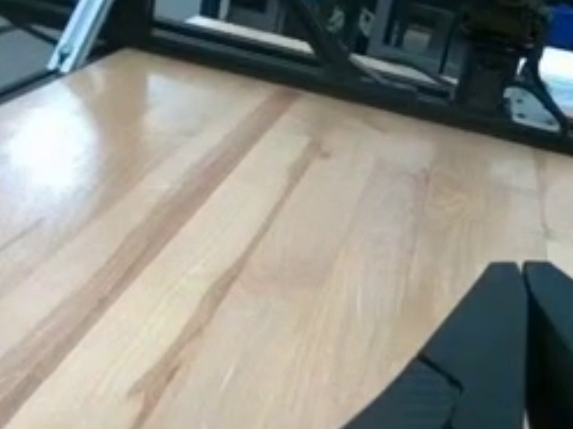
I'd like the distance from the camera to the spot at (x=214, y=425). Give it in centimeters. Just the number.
33.6
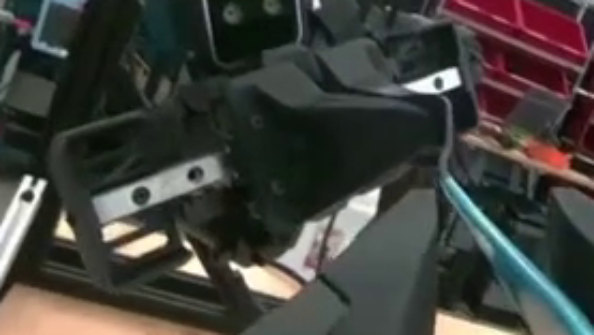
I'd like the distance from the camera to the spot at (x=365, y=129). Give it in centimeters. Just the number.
23.3
